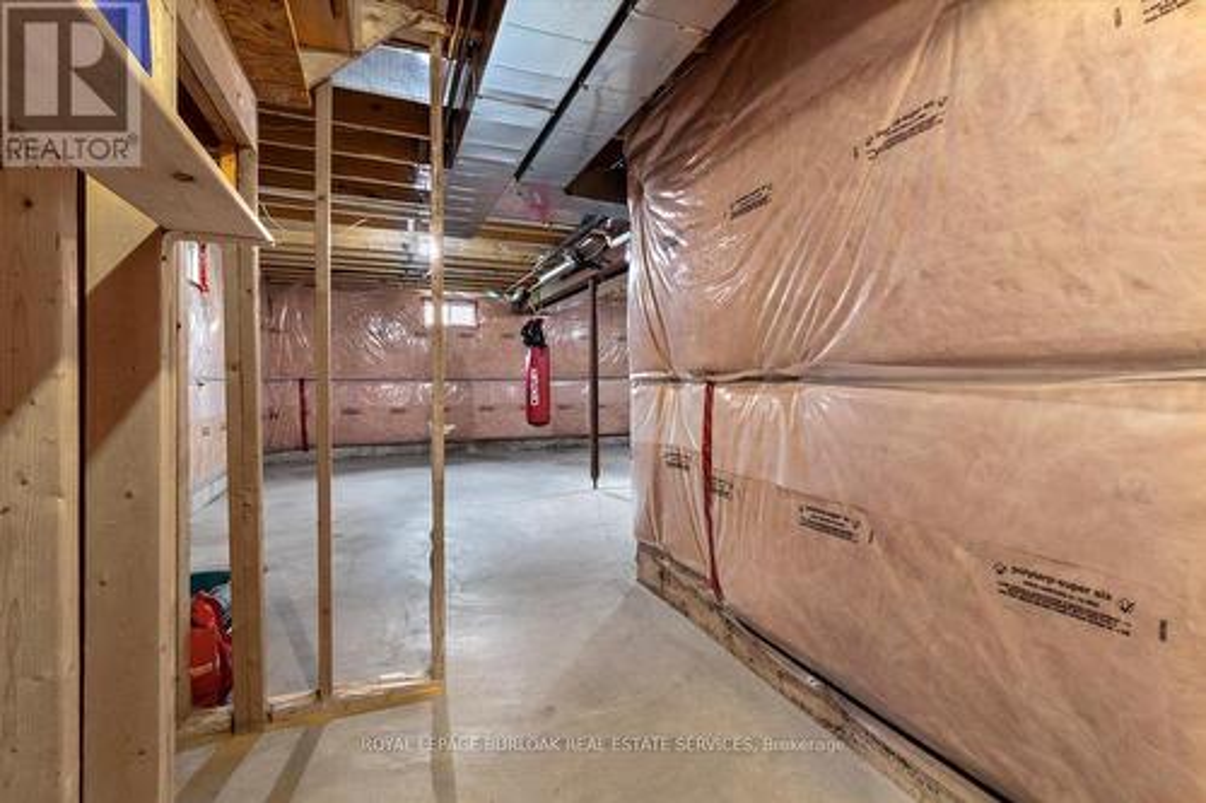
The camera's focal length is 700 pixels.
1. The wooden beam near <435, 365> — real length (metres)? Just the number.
2.35
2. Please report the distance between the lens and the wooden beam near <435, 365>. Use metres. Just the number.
2.58
